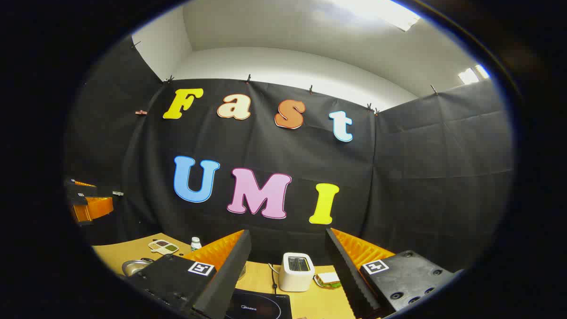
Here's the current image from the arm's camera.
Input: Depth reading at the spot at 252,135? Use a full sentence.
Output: The spot at 252,135 is at a depth of 100.2cm.
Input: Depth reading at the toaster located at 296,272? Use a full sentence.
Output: The toaster located at 296,272 is at a depth of 42.4cm.
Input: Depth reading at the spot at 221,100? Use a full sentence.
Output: The spot at 221,100 is at a depth of 99.7cm.
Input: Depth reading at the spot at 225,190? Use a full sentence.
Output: The spot at 225,190 is at a depth of 89.9cm.
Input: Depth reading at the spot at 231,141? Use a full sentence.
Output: The spot at 231,141 is at a depth of 97.4cm.
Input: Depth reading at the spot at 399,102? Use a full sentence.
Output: The spot at 399,102 is at a depth of 158.5cm.
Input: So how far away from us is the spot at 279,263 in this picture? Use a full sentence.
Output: The spot at 279,263 sits 78.9cm from the camera.
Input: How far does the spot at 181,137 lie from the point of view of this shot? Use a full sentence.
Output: Along the camera's viewing axis, the spot at 181,137 is 87.0cm out.
